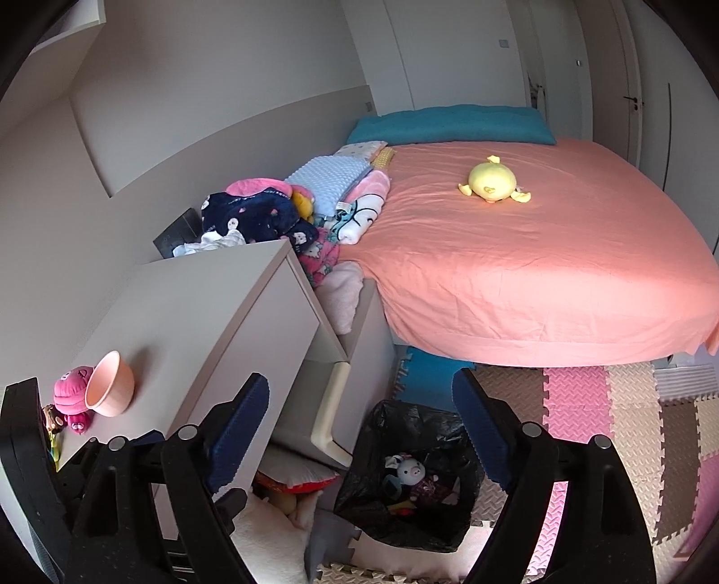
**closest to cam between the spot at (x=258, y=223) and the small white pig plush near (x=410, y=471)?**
The spot at (x=258, y=223).

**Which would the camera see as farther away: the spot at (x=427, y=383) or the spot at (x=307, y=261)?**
The spot at (x=427, y=383).

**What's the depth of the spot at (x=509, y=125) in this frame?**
126.6 cm.

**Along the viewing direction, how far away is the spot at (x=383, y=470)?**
67.7 cm.

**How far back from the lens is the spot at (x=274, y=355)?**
37.3 cm.

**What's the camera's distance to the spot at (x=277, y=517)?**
56.1 cm.

